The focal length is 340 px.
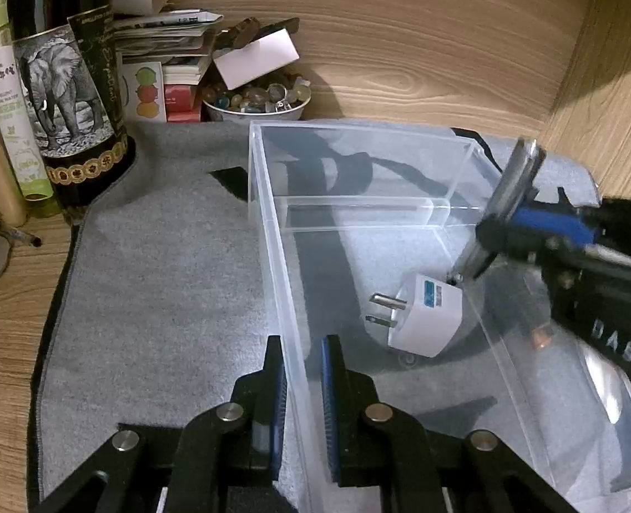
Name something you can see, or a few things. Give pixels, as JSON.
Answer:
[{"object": "clear plastic bin", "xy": [416, 169]}]

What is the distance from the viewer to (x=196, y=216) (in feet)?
0.76

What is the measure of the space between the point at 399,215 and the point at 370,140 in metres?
0.07

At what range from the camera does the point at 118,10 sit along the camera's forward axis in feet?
0.60

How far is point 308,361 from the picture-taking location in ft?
0.58

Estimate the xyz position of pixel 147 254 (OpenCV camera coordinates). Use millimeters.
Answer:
(-110, -2, 205)

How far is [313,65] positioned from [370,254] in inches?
9.83

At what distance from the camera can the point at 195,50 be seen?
0.726ft

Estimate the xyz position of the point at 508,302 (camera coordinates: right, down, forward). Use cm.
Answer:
(14.3, 3.3, 22.3)

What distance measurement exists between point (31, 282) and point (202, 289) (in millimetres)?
141

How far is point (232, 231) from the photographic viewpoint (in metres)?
0.23

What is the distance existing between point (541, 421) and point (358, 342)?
0.14m

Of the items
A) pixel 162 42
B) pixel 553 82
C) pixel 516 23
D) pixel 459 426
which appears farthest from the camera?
pixel 553 82

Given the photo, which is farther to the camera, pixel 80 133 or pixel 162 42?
pixel 162 42

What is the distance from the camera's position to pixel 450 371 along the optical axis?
7.22 inches

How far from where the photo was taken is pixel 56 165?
173 millimetres

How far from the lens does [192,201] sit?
0.24m

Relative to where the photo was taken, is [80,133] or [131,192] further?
[131,192]
